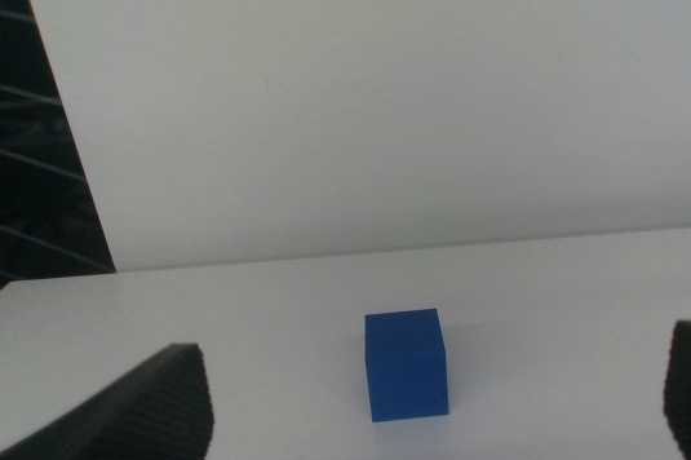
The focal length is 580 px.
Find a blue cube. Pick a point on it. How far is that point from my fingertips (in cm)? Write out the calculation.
Where the fingertips would meet: pixel (432, 385), depth ~ 11.9 cm
Blue cube: pixel (407, 366), depth ~ 35.5 cm
Ahead = object depth - fingertip depth = 35.5 - 11.9 = 23.6 cm
Right of the fingertips ~ -0.7 cm
Down from the fingertips ~ 5.0 cm
Distance = sqrt(ahead**2 + right**2 + down**2) = sqrt(23.6**2 + (-0.7)**2 + 5.0**2) = 24.1 cm
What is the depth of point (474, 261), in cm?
56.2
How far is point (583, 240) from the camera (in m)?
0.590
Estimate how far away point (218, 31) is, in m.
0.530
